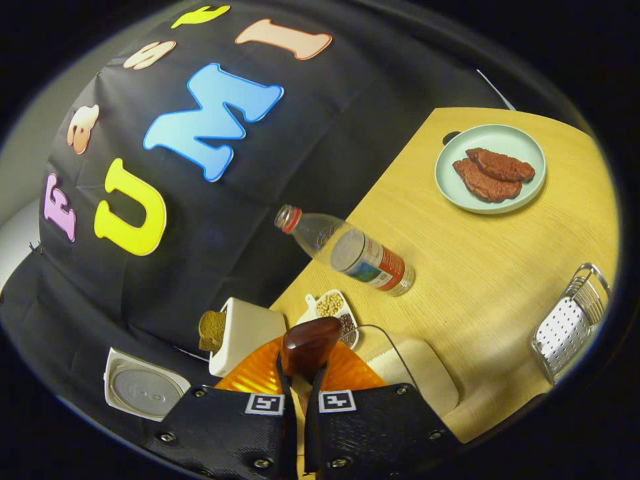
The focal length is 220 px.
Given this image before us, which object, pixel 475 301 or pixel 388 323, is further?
pixel 388 323

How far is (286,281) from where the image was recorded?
0.70 meters

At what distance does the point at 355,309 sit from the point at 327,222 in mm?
217

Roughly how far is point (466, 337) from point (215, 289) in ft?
2.40

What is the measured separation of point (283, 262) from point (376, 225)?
344mm

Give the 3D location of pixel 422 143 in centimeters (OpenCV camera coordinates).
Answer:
(25.6, -26.7, 43.0)

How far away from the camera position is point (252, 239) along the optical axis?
24.38 inches

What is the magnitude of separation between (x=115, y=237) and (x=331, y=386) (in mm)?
856

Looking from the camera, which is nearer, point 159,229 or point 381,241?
point 381,241

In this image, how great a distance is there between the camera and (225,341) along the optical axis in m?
0.34

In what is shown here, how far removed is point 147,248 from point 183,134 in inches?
17.49

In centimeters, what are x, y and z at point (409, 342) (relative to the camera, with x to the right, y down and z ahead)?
(11.7, 14.6, 22.7)

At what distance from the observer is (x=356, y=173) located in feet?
1.89

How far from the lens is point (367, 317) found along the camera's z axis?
33.8 centimetres

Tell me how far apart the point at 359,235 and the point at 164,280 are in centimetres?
72.7

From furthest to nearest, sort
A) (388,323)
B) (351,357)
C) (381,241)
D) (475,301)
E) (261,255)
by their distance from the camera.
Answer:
(261,255) → (381,241) → (388,323) → (475,301) → (351,357)

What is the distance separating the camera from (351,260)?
0.25 metres

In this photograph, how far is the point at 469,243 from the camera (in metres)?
0.25

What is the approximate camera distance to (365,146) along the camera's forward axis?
0.54m

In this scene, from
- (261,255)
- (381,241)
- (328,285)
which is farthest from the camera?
(261,255)

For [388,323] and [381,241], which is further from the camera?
[381,241]

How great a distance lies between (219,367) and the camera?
1.029 ft

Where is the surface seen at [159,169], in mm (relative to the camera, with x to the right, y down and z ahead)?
(-473, -248, 471)
